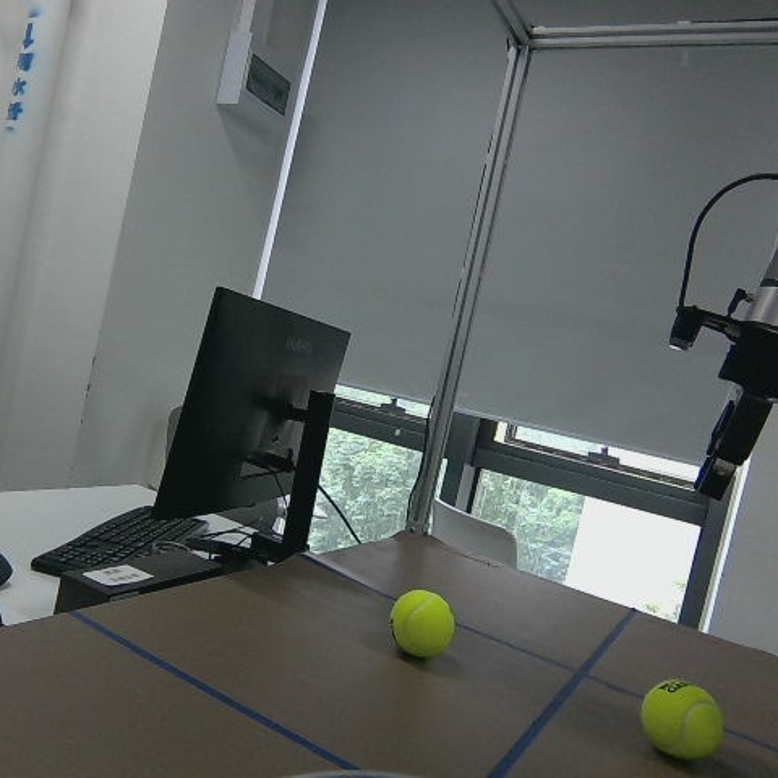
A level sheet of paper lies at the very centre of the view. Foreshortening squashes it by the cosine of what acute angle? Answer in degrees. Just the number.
87

